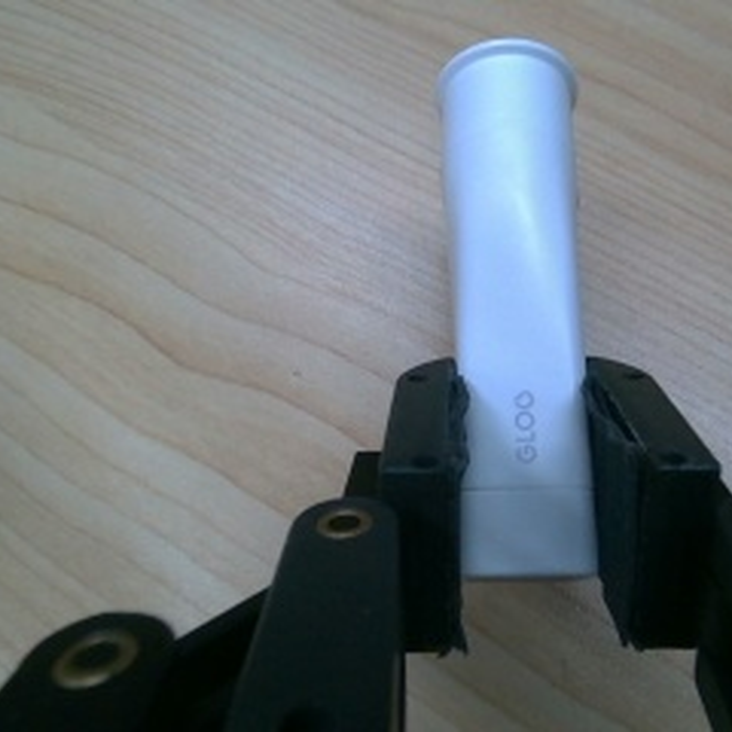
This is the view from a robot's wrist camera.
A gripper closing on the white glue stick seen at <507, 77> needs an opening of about 16 mm.
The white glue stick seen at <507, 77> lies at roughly 91 mm from the camera.
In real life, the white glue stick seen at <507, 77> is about 71 mm long.
